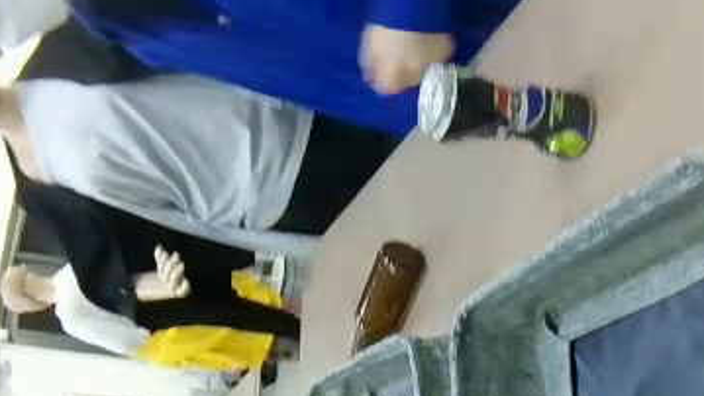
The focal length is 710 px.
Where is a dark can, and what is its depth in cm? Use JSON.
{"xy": [465, 104], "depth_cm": 50.0}
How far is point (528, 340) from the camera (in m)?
0.549
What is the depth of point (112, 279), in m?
1.294
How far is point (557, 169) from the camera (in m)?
0.588
